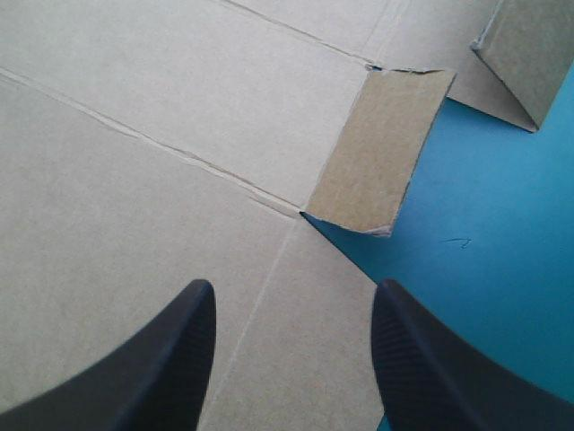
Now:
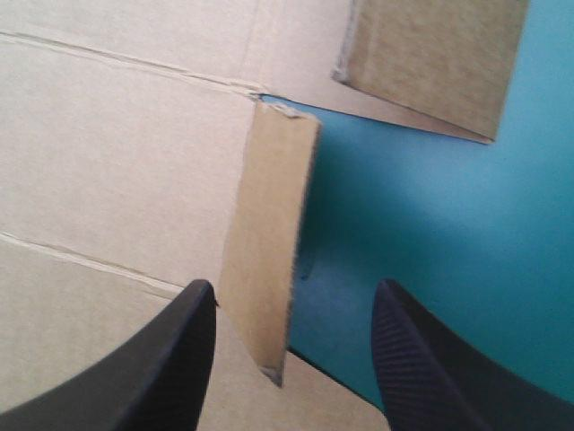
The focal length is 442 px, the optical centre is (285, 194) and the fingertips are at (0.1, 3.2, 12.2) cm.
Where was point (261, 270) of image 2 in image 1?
[375, 173]
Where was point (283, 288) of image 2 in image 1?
[404, 175]
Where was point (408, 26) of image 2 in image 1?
[518, 29]
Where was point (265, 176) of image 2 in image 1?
[384, 115]
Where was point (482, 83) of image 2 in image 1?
[544, 84]
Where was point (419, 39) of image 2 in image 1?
[520, 40]
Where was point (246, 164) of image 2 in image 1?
[353, 114]
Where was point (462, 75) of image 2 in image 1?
[535, 73]
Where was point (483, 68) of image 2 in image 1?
[548, 73]
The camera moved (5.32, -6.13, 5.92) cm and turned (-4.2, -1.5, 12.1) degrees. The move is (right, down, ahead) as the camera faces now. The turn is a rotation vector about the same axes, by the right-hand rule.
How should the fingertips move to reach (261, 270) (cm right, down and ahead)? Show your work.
Match in image 1: (375, 173)
Lens distortion: small
Corrected for the turn = (375, 173) rotated by (4.2, 1.5, -12.1) degrees = (378, 120)
Parallax in y = 120 - 270 = -150 px
Pixels from centre = 120 - 194 = -74 px
Depth = (focal length · move down - pixels from centre · move ahead) / parallax = (442 · (-6.13) - (-74) · 5.92) / (-150) = (-2709.46 - (-438.08)) / (-150) = -2271.38 / (-150) = 15.1 cm
Right of the camera = (x - centre x) · depth / focal length = (261 - 285) · 15.1 / 442 = -0.8 cm
Down from the camera = (y - centre y) · depth / focal length = (270 - 194) · 15.1 / 442 = 2.6 cm
Offset = (right, down, depth) - fingertips = (-0.8, 2.6, 15.1) - (0.1, 3.2, 12.2) = (-0.9, -0.6, 2.9) cm
Between the fingers? no
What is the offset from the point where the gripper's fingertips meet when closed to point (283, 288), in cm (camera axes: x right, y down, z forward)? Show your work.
Match in image 1: (404, 175)
Lens distortion: small
Corrected for the turn = (404, 175) rotated by (4.2, 1.5, -12.1) degrees = (407, 116)
Parallax in y = 116 - 288 = -172 px
Pixels from centre = 116 - 194 = -78 px
Depth = (focal length · move down - pixels from centre · move ahead) / parallax = (442 · (-6.13) - (-78) · 5.92) / (-172) = (-2709.46 - (-461.76)) / (-172) = -2247.7 / (-172) = 13.1 cm
Right of the camera = (x - centre x) · depth / focal length = (283 - 285) · 13.1 / 442 = -0.1 cm
Down from the camera = (y - centre y) · depth / focal length = (288 - 194) · 13.1 / 442 = 2.8 cm
Offset = (right, down, depth) - fingertips = (-0.1, 2.8, 13.1) - (0.1, 3.2, 12.2) = (-0.2, -0.4, 0.9) cm
Between the fingers? maybe
